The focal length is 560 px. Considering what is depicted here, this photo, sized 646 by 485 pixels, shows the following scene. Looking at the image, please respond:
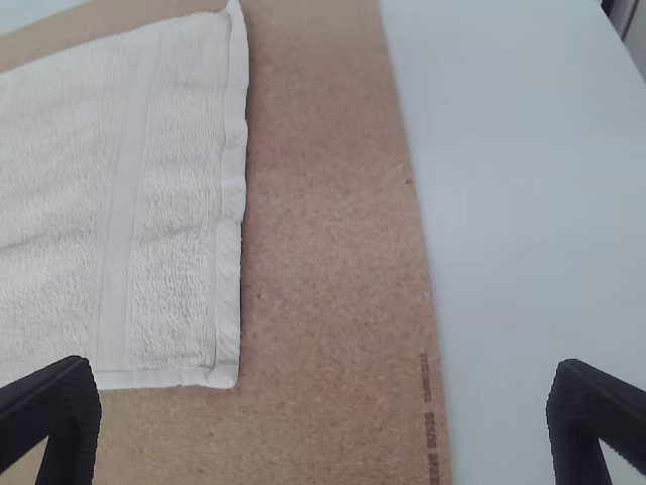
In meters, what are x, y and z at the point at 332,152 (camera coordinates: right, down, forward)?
(0.001, -0.057, 0.305)

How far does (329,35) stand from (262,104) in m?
0.069

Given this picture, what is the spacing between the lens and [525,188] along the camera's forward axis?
0.284 meters

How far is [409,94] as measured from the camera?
31.6cm

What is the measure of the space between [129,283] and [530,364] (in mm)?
211

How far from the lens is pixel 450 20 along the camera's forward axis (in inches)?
13.31

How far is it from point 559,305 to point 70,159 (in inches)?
12.06

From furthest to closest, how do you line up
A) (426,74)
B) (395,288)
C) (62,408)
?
(426,74) → (395,288) → (62,408)

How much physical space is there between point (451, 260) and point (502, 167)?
63 millimetres

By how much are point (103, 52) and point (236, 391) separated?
0.276 m

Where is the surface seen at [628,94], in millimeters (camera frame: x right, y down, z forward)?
(197, -106, 302)

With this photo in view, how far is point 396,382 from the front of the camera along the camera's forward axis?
254 mm

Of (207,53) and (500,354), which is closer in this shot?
(500,354)

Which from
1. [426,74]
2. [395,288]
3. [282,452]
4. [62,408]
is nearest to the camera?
[62,408]

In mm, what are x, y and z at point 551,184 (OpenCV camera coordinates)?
(122, -39, 284)

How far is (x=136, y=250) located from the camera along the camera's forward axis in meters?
0.290

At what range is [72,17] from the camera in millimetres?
394

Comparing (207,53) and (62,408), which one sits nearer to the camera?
(62,408)

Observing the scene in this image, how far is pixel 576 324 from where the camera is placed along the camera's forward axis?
0.253 m

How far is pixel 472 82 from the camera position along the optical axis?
0.315m

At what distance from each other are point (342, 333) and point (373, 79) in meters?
0.157

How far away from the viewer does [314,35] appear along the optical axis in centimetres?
34.3

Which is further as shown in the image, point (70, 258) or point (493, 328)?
point (70, 258)
